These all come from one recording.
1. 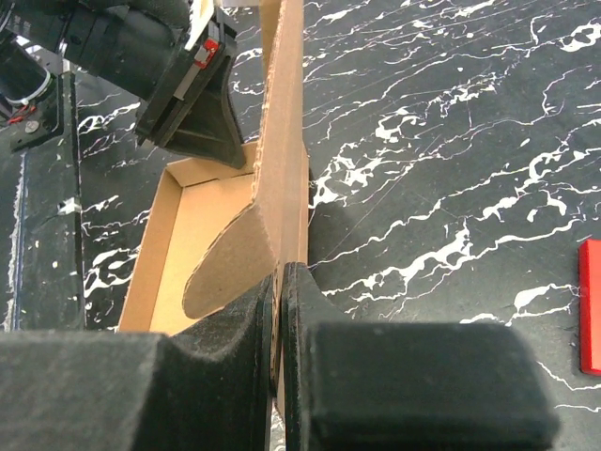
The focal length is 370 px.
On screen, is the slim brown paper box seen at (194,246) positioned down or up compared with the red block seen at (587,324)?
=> up
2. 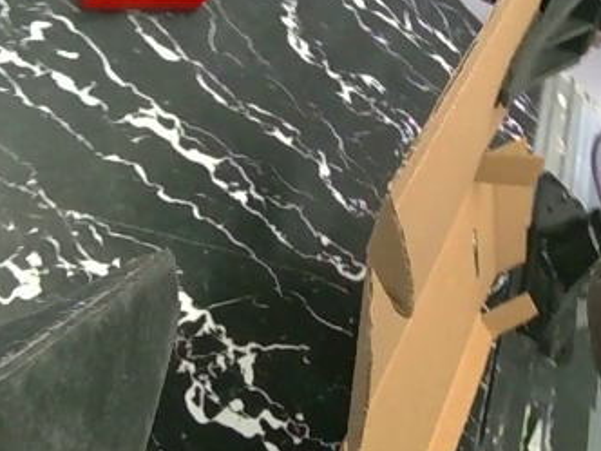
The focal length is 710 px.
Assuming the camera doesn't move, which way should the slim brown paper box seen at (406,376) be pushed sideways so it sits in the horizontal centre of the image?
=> left
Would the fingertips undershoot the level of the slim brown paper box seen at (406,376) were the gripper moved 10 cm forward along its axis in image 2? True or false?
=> False
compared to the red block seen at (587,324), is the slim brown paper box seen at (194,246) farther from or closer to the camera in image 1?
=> farther
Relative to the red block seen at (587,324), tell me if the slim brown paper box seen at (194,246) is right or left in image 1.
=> left
